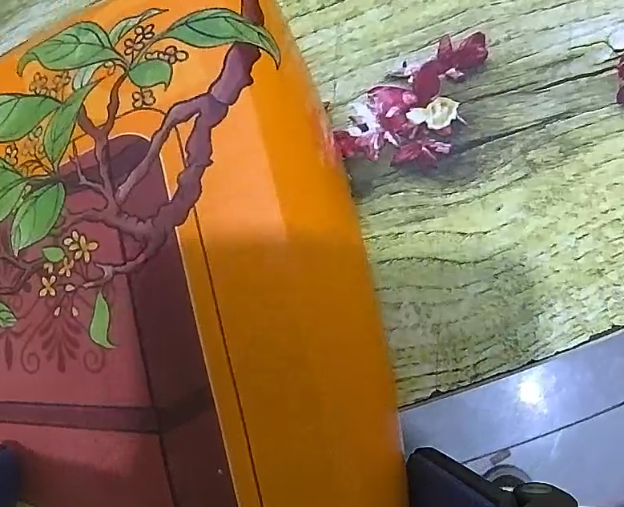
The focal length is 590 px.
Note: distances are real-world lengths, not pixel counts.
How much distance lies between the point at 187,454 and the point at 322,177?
0.197 ft

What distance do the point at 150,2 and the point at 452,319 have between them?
0.102 m

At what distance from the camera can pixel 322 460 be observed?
0.334 ft

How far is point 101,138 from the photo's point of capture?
120 millimetres

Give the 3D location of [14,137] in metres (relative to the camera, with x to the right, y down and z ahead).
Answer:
(-0.069, -0.029, 0.128)

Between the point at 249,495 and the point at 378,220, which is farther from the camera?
the point at 378,220

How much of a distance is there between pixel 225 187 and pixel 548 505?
7.9 centimetres

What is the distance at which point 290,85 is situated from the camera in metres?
0.118

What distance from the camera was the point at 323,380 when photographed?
0.104 metres

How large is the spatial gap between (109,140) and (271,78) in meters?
0.036

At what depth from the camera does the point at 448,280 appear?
0.148 metres

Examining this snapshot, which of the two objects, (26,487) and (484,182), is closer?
(26,487)

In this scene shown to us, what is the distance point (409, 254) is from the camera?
0.497 feet

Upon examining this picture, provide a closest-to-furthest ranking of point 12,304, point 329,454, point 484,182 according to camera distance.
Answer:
1. point 329,454
2. point 12,304
3. point 484,182

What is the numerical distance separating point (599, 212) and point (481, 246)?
33 millimetres

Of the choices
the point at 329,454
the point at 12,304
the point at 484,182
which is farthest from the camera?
the point at 484,182

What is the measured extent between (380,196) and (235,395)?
7.2cm

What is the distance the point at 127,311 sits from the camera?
11.4cm

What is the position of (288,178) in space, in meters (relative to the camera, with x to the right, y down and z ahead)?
(-0.004, -0.014, 0.112)

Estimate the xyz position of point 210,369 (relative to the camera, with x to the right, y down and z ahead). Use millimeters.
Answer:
(-18, 21, 107)

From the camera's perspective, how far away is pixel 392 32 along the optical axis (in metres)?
0.163

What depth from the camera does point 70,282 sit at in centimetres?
11.9
